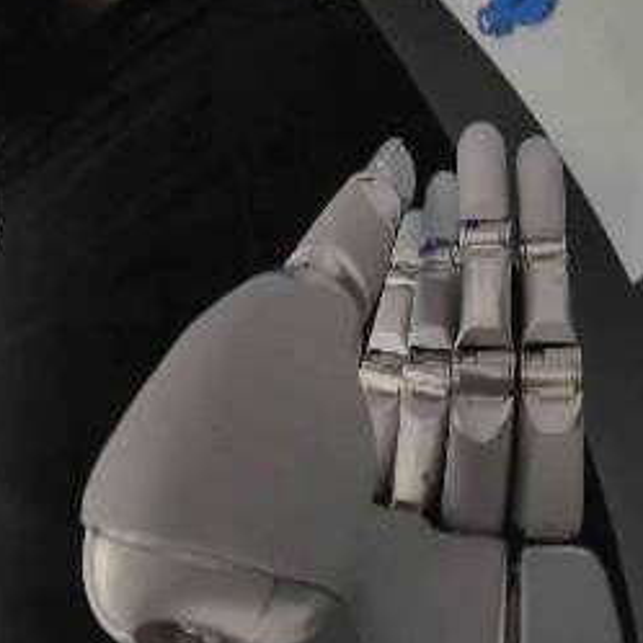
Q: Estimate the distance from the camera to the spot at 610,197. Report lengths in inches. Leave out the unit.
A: 6.3
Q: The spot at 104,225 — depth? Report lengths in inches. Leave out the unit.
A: 37.1
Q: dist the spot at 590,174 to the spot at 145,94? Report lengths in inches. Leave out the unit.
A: 52.0
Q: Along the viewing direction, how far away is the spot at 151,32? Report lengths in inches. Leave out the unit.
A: 39.0
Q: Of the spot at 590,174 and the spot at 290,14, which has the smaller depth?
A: spot at 590,174
